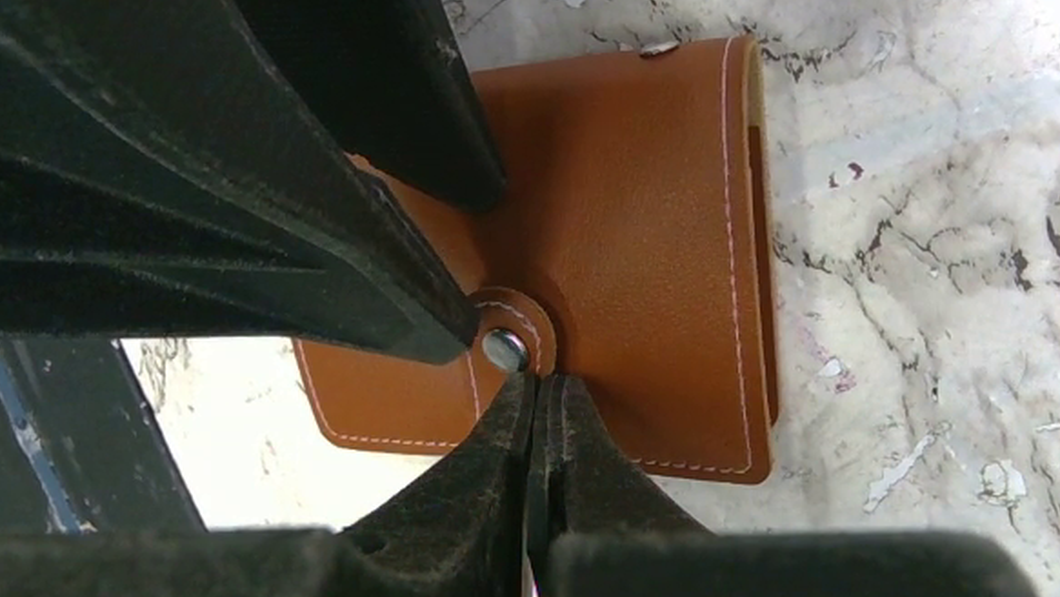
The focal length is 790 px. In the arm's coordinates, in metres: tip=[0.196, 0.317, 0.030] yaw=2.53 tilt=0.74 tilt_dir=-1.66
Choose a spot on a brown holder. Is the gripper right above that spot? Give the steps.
Brown holder: at (615, 257)
Spot straight below the gripper: (585, 357)
Error right in the picture ≈ 0.013 m
Error up in the picture ≈ 0.026 m
Picture right, in the arm's axes = (cos(yaw), sin(yaw)) = (cos(2.53), sin(2.53)) = (-0.819, 0.574)
Picture up, in the arm's axes = (-sin(yaw), cos(yaw)) = (-0.574, -0.819)
Move = error right · picture right + error up · picture up = 0.013 · (-0.819, 0.574) + 0.026 · (-0.574, -0.819) = (-0.026, -0.014) m
Goal = tip + move = (0.196, 0.317) + (-0.026, -0.014) = (0.170, 0.303) m
Distance to move = √((-0.026)² + (-0.014)²) = 0.030 m
Lined up (within 0.02 m)? 0.030 ≥ 0.02, so no
